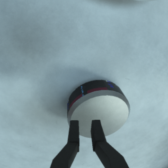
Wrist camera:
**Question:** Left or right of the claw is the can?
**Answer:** right

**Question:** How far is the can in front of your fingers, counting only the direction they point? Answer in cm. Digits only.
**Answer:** 2.7

